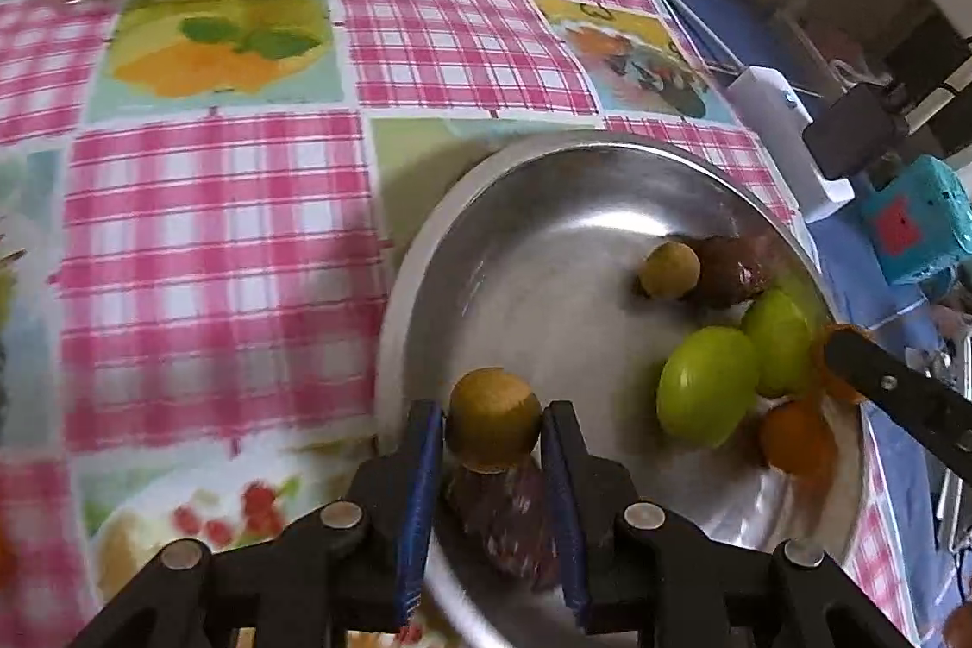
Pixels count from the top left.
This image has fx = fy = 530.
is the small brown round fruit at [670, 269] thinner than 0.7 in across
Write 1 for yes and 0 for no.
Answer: 0
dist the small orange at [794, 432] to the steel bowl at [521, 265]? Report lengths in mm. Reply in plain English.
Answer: Straight-line distance, the small orange at [794, 432] to the steel bowl at [521, 265]: 143 mm.
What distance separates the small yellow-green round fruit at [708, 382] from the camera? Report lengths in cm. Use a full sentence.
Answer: The camera sees the small yellow-green round fruit at [708, 382] at a depth of 18.4 cm.
